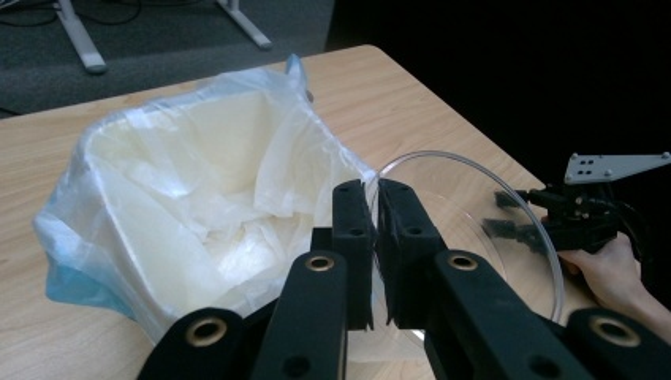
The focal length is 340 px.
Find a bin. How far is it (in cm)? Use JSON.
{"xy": [204, 167], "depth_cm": 29.6}
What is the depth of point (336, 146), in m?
0.266
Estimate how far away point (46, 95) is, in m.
1.228
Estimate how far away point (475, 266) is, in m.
0.071
